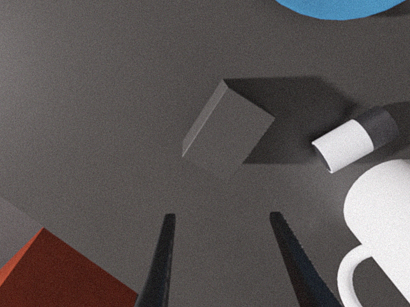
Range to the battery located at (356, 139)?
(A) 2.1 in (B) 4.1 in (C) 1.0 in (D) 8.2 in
(D) 8.2 in

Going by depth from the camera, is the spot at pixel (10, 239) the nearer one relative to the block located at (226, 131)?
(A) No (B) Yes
(A) No

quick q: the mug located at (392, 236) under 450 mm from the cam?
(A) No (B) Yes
(B) Yes

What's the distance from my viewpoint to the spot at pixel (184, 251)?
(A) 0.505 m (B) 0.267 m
(B) 0.267 m

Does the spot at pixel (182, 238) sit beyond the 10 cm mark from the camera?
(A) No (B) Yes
(B) Yes

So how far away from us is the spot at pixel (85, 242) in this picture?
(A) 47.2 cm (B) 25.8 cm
(B) 25.8 cm

